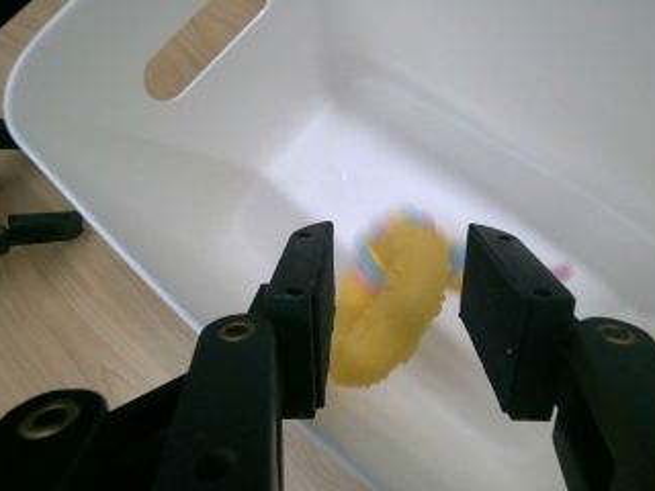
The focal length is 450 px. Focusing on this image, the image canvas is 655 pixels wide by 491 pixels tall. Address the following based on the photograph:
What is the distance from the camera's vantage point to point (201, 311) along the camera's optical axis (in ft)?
0.435

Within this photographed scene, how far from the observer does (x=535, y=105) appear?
22.6cm

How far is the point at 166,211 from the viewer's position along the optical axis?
0.235m

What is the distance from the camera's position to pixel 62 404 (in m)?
0.062

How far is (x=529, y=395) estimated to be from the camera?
0.077 meters

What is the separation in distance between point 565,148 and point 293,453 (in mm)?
222

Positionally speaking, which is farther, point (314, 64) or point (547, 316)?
point (314, 64)

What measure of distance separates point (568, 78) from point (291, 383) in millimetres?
197

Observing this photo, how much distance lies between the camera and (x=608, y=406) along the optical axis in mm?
56

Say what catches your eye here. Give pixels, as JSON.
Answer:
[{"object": "blurred yellow toy", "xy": [394, 307]}]

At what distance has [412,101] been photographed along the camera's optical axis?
11.05 inches

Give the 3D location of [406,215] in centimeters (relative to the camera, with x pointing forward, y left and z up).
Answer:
(26.4, -4.8, 1.8)

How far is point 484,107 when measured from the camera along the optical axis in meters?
0.256

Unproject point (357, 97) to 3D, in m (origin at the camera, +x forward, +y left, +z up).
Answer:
(0.291, -0.020, 0.098)

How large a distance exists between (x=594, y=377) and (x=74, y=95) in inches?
7.84

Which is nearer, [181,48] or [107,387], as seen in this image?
[107,387]

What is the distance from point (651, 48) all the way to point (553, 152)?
0.275 feet

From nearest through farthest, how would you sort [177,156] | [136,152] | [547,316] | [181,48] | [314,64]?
[547,316]
[136,152]
[177,156]
[314,64]
[181,48]
